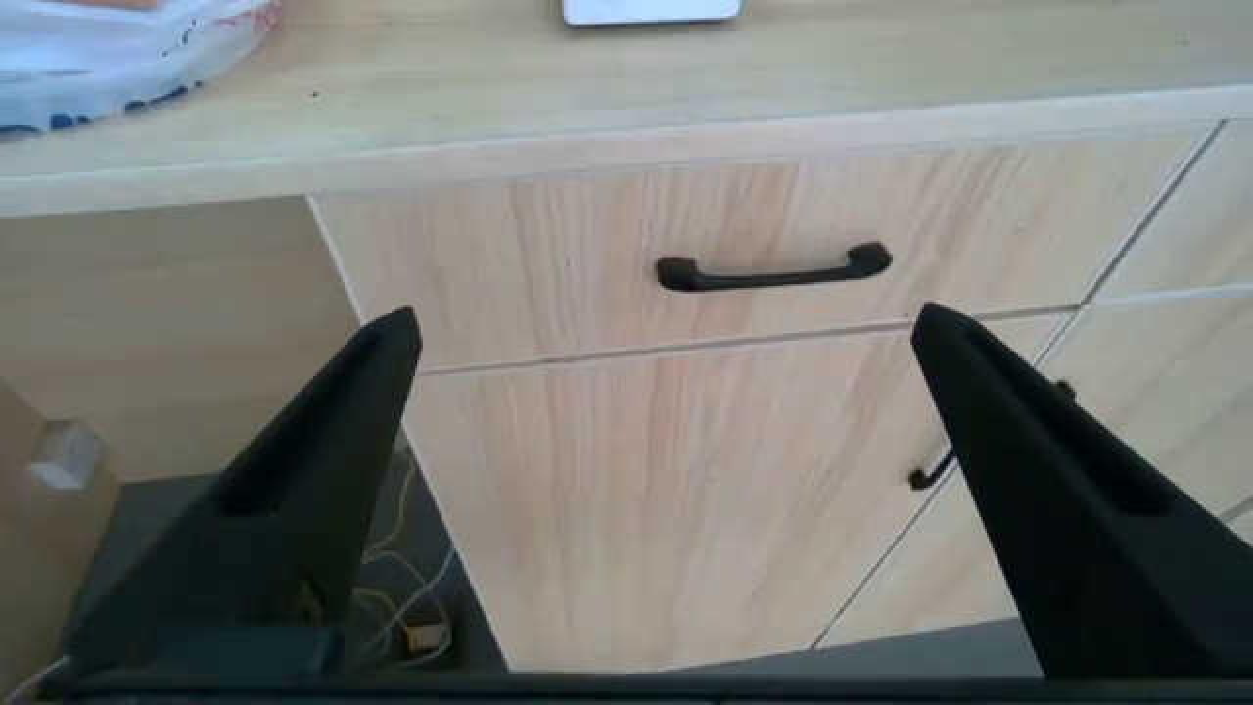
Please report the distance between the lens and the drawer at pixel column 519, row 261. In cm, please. 32.9
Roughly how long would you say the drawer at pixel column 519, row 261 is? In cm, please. 44.8
